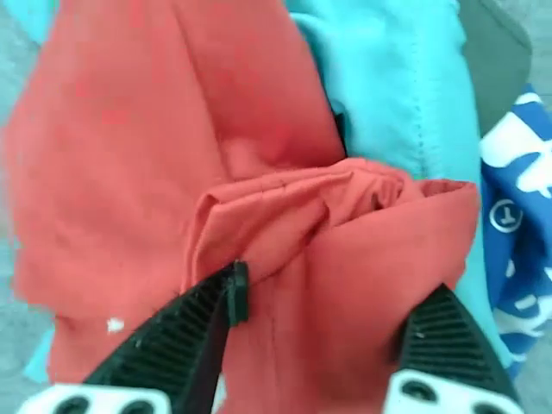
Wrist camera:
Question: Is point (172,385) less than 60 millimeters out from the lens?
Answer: No.

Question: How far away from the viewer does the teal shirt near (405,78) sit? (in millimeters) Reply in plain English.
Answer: The z-distance from the camera to the teal shirt near (405,78) is 130 millimeters.

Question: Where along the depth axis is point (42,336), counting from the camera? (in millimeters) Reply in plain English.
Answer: Point (42,336) lies at roughly 206 millimeters from the camera.

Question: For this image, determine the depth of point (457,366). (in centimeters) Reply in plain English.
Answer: Point (457,366) sits 8.1 centimeters from the camera.

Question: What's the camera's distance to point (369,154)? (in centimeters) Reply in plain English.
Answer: The z-distance from the camera to point (369,154) is 13.2 centimeters.

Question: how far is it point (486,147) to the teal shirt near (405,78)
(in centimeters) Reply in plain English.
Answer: Taking depth into account, point (486,147) and the teal shirt near (405,78) are 4.2 centimeters apart.

